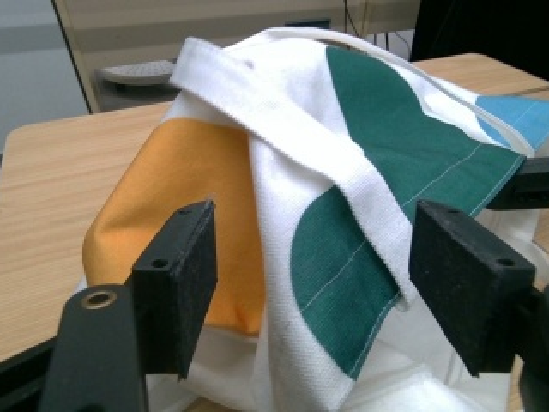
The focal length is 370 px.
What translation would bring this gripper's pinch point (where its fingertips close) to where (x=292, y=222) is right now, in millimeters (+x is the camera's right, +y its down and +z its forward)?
(-5, -1, 13)

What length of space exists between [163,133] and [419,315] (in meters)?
0.21

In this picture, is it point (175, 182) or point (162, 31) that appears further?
point (162, 31)

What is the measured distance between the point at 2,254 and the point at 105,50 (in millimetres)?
1216

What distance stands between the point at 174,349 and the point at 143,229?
4.12 inches

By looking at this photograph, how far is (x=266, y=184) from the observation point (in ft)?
0.43

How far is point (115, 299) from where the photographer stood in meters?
0.07

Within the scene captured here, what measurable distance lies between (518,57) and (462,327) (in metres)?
1.72

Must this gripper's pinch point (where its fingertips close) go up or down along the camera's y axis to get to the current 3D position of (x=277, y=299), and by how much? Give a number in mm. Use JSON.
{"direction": "down", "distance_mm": 22}

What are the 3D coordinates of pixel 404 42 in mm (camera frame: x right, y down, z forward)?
(657, -831, 1870)

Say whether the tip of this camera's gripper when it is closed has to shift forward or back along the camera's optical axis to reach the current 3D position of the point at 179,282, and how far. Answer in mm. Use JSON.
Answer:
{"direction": "back", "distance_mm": 42}

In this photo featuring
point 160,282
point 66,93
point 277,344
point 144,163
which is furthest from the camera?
point 66,93

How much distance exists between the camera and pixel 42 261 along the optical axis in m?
0.30

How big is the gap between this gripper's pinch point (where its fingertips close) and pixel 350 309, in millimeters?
40

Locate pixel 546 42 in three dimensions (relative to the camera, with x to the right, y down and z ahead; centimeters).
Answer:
(97.4, -58.7, 131.5)

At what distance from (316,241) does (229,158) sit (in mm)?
68

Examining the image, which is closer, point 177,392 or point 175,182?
point 175,182

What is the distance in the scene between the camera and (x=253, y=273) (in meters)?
0.19

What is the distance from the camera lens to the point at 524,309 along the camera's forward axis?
67 mm

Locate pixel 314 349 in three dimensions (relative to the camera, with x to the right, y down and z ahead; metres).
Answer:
(0.013, 0.045, 0.116)

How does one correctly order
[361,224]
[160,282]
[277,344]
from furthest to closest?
[361,224] > [277,344] > [160,282]

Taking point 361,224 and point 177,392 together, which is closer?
point 361,224

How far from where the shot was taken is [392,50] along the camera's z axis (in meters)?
1.87

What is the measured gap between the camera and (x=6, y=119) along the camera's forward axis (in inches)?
50.32

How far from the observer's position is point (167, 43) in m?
1.38

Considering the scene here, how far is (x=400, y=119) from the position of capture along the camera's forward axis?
0.24 meters
